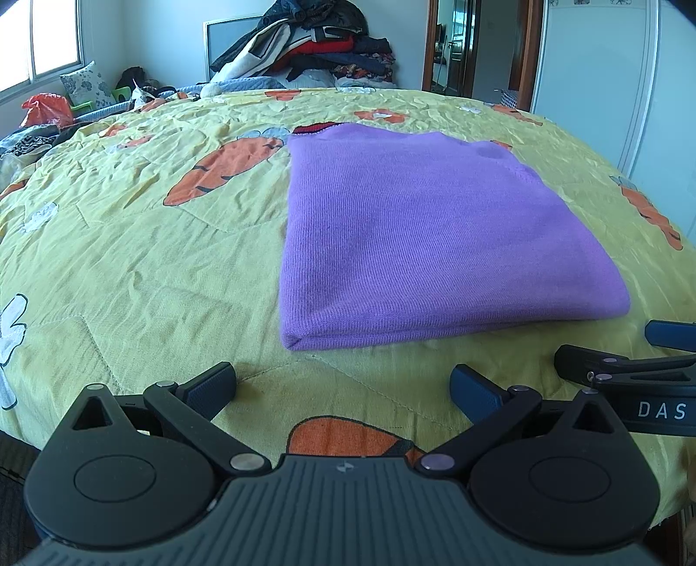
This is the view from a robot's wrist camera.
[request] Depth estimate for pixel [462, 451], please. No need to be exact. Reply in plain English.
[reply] I'd estimate 6 cm.
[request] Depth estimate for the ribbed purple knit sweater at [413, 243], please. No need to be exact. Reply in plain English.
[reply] I'd estimate 19 cm.
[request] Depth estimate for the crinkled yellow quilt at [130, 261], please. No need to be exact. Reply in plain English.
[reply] I'd estimate 20 cm.
